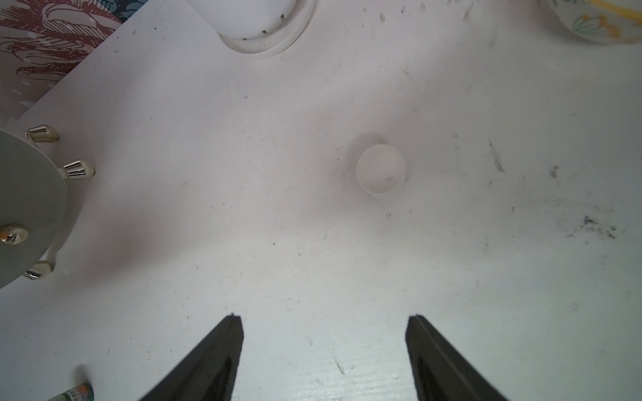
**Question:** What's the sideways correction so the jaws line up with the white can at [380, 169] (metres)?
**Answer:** Right 0.039 metres

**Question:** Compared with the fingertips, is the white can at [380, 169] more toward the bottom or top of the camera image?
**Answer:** Top

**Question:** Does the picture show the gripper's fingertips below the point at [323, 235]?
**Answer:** Yes

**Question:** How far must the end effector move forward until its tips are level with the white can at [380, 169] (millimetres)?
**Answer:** 85 millimetres

